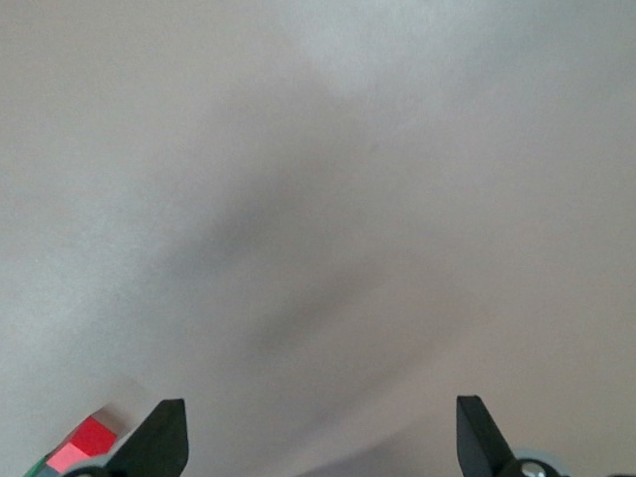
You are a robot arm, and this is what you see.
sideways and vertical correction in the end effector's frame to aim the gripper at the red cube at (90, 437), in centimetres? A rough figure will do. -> 23 to the left, 16 down
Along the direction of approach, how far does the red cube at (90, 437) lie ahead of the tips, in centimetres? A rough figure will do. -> 25
